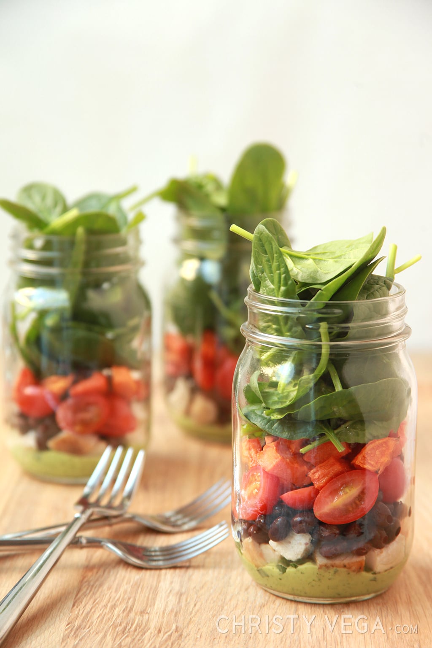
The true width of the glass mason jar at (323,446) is eight centimetres.
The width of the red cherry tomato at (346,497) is two centimetres.
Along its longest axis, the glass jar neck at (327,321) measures seven centimetres.
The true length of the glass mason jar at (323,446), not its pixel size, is thirteen centimetres.
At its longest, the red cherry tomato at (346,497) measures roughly three centimetres.
